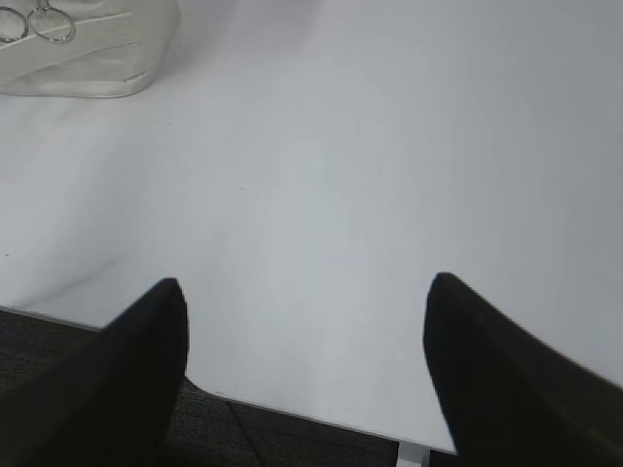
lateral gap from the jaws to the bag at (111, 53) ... 147 mm left
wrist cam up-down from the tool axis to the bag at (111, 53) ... 33 mm up
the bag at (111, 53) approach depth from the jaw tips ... 295 mm
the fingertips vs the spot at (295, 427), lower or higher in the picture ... higher
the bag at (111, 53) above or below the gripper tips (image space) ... above
